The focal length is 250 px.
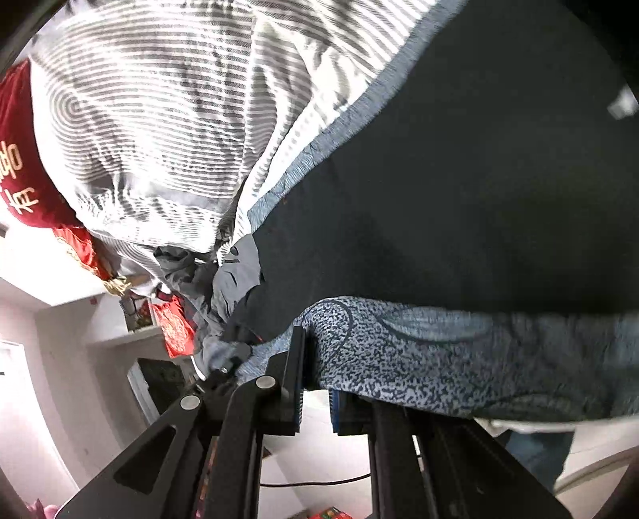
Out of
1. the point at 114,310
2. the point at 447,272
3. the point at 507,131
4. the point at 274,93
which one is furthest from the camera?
the point at 114,310

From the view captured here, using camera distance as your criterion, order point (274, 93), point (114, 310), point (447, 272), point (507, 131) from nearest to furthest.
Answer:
1. point (507, 131)
2. point (447, 272)
3. point (274, 93)
4. point (114, 310)

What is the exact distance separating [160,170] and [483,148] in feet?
1.728

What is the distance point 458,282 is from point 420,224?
60mm

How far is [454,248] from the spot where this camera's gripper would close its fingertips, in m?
0.130

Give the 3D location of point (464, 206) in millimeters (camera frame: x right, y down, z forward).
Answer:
(114, -49, 162)

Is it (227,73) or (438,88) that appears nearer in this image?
(438,88)

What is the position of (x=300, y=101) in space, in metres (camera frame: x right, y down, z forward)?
(-0.024, -0.243, 0.296)

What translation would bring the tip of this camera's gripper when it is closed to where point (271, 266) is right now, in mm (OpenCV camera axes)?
(-78, -43, 284)

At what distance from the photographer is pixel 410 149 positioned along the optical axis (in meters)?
0.189

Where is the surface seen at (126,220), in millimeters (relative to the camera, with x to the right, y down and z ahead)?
(-543, -140, 539)

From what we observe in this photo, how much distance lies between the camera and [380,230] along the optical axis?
9.23 inches

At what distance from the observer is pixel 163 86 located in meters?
0.237

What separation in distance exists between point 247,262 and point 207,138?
0.287 metres

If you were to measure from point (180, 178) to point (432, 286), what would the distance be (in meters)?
0.486

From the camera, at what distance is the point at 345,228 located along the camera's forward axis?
10.75 inches

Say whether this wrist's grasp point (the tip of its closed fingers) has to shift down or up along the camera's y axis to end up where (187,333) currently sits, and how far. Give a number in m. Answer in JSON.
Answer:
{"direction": "down", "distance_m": 0.329}

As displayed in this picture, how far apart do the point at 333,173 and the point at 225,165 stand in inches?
10.06

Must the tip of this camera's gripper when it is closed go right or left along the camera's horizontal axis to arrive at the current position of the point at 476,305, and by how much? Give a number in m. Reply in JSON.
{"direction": "right", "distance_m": 0.123}

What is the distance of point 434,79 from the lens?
5.66 inches

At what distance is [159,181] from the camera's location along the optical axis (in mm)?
426

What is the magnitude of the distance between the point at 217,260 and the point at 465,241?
84.3 centimetres

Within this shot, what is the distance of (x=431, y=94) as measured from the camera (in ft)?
0.499

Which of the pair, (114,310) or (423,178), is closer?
(423,178)

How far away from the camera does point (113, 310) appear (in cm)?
230.7

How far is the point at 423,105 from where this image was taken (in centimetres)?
16.3

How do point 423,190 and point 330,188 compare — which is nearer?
point 423,190
